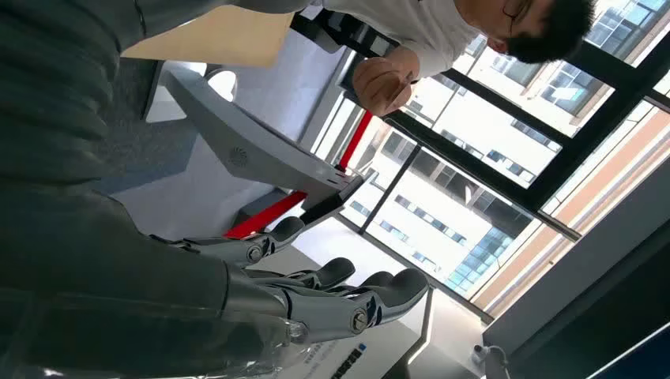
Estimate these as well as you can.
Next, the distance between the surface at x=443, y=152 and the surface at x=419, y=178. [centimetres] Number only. 52.8
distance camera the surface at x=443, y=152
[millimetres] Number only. 3553
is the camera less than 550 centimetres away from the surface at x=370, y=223 yep
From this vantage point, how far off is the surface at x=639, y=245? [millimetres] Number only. 2784
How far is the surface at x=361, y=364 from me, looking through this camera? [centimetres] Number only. 343.4
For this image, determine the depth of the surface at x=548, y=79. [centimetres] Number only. 318.3
